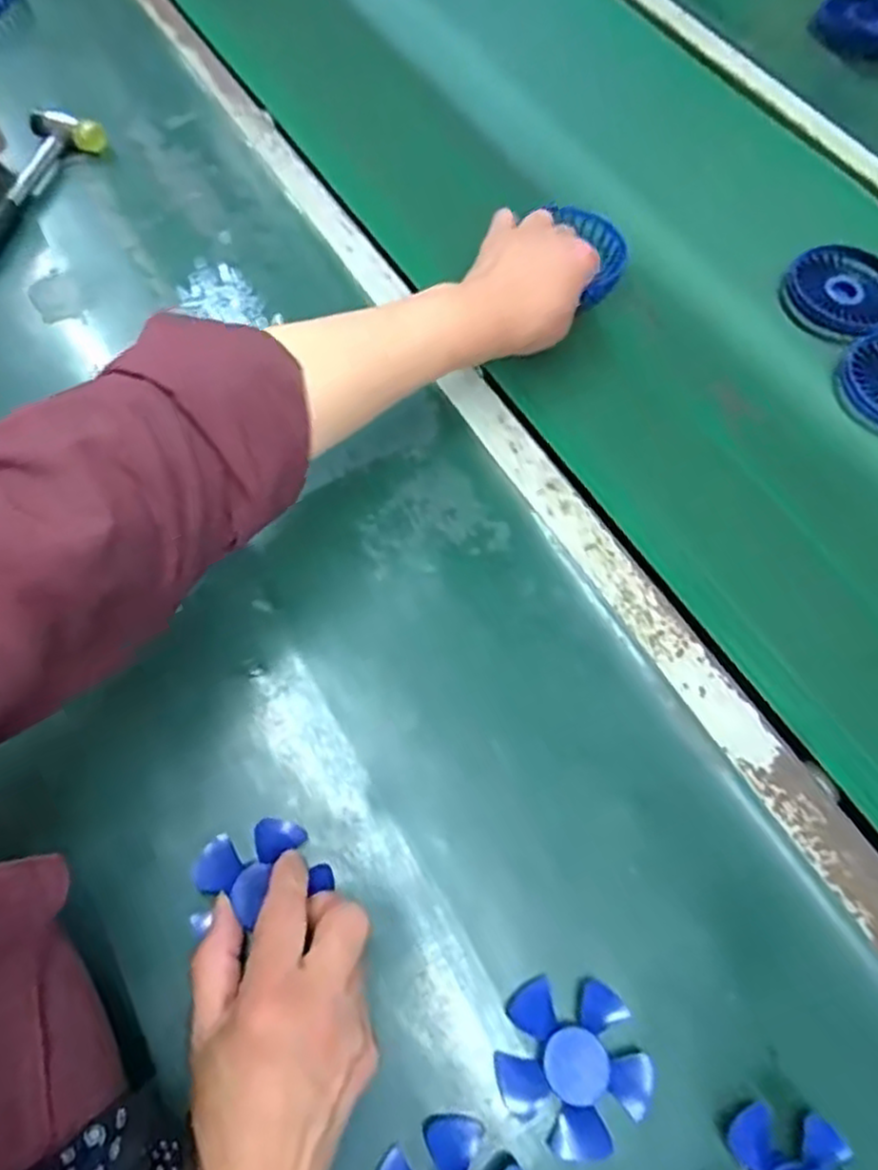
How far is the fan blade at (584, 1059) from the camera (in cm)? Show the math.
Edge pixels: (583, 978), (583, 1164)
True size: about 9.0 cm
Size in the image = 1164 - 978 = 186 px
Focal length: about 730 px
Depth = focal length * true size / size in the image = 730 * 9.0 / 186 = 35.3 cm
